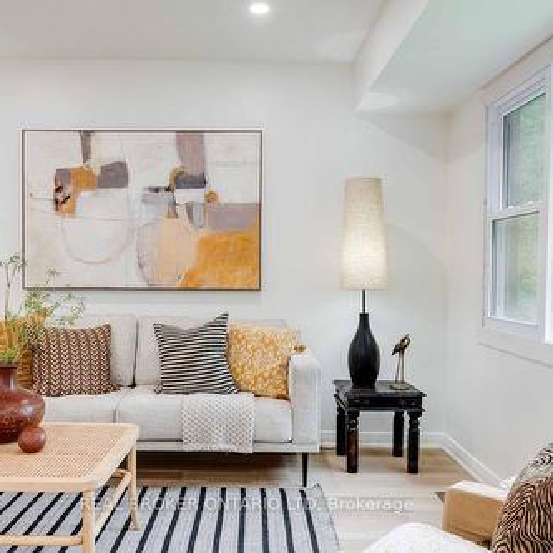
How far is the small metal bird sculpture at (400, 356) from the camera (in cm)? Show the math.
Edges: (404, 335), (398, 388)
True size ≈ 32.6 cm
Size in the image = √((404 − 398)² + (388 − 335)²) = 53 px
Focal length ≈ 580 px
Depth = focal length × true size / size in the image = 580 × 32.6 / 53 = 356.8 cm
